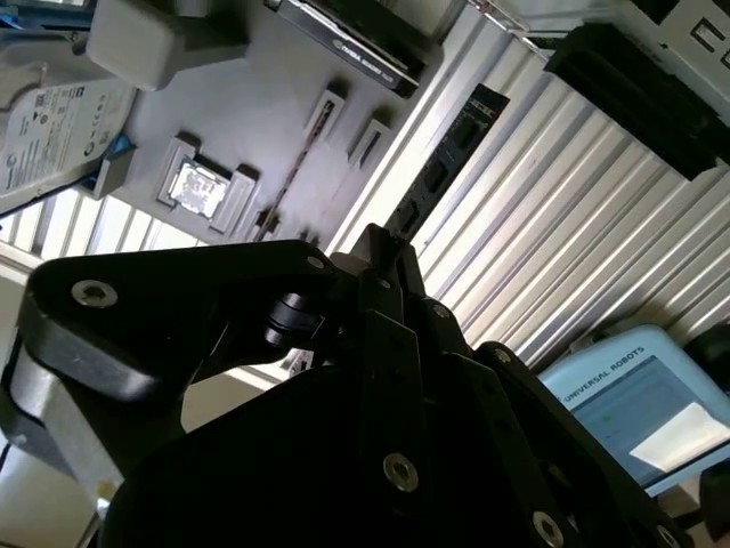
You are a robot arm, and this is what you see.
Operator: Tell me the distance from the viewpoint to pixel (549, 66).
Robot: 0.195 meters.
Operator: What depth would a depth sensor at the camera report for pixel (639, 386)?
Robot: 0.393 meters.
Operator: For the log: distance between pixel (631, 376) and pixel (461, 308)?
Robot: 0.157 meters.
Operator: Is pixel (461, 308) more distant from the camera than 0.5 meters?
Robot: No.
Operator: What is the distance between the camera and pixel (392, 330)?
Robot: 0.095 meters.
